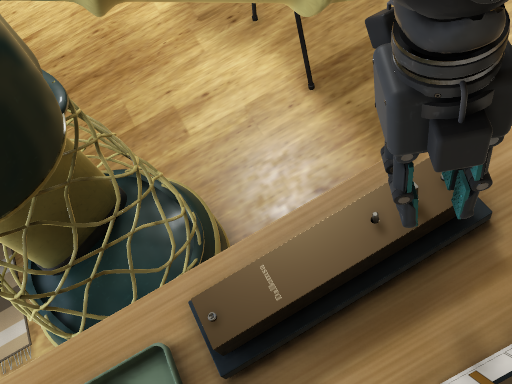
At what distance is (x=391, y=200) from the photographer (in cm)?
48.7

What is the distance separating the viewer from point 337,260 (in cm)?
47.0

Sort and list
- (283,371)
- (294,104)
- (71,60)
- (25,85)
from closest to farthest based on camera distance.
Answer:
(283,371) < (25,85) < (294,104) < (71,60)

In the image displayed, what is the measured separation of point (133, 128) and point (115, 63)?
0.398 metres

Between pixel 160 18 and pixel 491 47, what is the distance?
2061mm

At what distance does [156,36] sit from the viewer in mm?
2072

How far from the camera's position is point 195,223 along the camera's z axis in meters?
1.234

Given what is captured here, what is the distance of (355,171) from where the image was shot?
149.6 cm

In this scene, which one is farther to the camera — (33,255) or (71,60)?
(71,60)

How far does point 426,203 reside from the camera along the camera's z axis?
476 mm

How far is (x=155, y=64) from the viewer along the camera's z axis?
1.984 metres

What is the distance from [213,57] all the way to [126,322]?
60.14 inches

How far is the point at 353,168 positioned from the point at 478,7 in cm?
129.6

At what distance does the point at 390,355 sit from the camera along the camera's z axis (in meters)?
0.462

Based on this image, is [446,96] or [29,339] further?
[29,339]

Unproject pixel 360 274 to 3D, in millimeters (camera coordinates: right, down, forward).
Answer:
(106, 84, 490)

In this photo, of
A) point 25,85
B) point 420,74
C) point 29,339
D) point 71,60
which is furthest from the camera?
point 71,60

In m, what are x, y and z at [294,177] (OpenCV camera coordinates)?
(0.123, -0.046, 1.542)

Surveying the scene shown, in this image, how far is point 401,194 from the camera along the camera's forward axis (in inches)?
14.73

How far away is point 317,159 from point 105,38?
1.208 metres

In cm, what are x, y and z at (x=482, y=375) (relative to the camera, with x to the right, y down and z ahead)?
(19.3, 15.7, 41.2)

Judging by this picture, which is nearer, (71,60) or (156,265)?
(156,265)

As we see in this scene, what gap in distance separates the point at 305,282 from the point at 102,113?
1.642 metres
